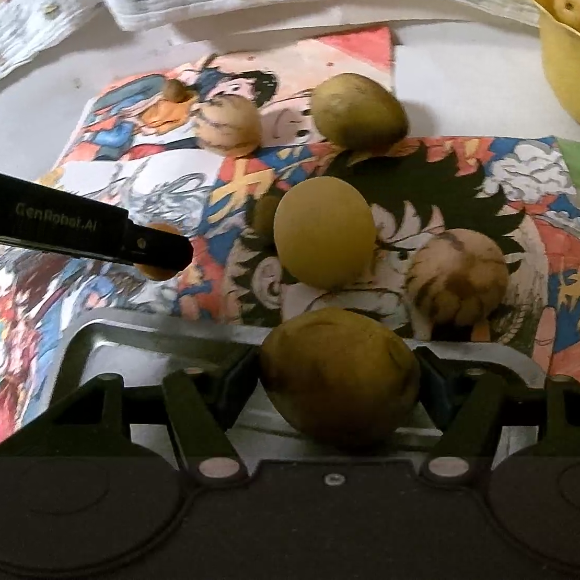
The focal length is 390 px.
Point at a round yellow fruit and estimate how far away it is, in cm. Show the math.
Pixel: (324, 229)
Endpoints: (307, 179), (342, 288)
Size in the image = sqrt((342 - 307)^2 + (288 - 179)^2) = 114 px
True size: about 6.1 cm
Distance from the camera = focal length * true size / size in the image = 390 * 6.1 / 114 = 20.9 cm
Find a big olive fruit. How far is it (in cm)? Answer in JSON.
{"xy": [338, 377], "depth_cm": 11.8}
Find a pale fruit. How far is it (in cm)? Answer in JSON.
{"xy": [573, 0], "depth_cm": 21.8}
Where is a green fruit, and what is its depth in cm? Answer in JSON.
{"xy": [357, 109], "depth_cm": 24.5}
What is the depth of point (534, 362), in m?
0.171
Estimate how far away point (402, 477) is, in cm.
5.4
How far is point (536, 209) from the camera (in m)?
0.228
